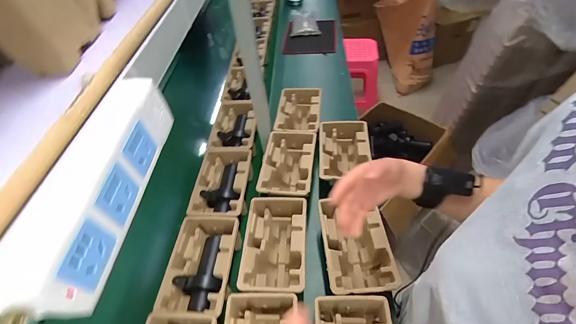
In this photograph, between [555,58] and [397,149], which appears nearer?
[555,58]

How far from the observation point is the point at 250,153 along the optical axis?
0.830 metres

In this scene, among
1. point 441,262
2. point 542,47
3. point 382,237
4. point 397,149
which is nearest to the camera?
point 441,262

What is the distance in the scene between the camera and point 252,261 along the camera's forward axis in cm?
62.2

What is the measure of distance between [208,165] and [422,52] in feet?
5.437

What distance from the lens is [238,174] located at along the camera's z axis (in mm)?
775

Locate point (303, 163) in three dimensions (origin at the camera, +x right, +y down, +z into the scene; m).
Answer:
(0.045, 0.005, 0.775)

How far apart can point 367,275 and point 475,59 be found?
109.5cm

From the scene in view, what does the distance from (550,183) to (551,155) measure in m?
0.027

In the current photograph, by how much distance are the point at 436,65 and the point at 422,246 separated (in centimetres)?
135.9

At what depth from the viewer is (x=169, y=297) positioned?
59.5cm

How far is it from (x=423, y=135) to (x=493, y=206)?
1292 mm

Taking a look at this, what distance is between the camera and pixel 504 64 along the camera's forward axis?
0.998m

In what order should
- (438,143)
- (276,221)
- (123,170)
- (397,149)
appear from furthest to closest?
(397,149) → (438,143) → (276,221) → (123,170)

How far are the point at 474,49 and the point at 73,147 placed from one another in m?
1.435

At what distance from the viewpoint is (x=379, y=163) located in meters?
0.413

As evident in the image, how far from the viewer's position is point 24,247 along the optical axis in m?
0.153

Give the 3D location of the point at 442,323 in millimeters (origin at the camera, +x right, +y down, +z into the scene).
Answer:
(162, 169, 288)

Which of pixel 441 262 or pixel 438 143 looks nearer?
pixel 441 262

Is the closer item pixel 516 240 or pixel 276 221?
pixel 516 240

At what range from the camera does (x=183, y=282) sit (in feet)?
2.033

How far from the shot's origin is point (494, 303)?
0.227 m

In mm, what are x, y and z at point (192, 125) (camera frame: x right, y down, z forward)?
(-579, -219, 1667)
